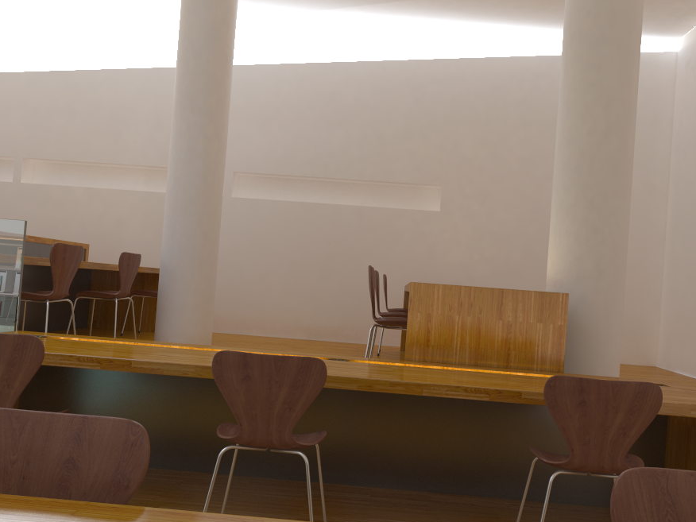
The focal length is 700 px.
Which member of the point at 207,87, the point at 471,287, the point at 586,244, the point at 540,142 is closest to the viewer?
the point at 471,287

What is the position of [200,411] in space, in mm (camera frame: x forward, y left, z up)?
(3386, 706, -720)

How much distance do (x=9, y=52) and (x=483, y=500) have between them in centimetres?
687

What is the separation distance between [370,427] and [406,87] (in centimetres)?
458

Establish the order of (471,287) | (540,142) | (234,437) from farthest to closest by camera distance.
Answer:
(540,142) > (471,287) > (234,437)

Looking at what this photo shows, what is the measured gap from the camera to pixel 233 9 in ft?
18.0

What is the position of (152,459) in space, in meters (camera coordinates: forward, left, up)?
(3.39, 0.94, -0.95)

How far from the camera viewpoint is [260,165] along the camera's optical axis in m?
7.19

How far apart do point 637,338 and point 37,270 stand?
5501mm

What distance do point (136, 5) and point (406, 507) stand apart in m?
6.06

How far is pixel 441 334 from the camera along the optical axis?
337 cm

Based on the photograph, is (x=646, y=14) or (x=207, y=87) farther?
(x=646, y=14)

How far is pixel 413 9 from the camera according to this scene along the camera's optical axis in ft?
21.9

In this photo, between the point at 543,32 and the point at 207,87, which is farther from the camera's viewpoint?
the point at 543,32

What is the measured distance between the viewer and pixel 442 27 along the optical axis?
7111 mm

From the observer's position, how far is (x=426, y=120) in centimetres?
709

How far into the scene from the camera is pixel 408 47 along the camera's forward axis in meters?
7.25

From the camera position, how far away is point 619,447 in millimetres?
2322

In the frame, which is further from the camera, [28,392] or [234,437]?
[28,392]

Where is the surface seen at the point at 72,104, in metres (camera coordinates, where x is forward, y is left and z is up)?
(7.36, 2.83, 1.61)

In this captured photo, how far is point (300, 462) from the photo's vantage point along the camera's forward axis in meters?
3.34

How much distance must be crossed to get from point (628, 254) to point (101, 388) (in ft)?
17.4

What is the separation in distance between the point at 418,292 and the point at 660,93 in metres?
4.84
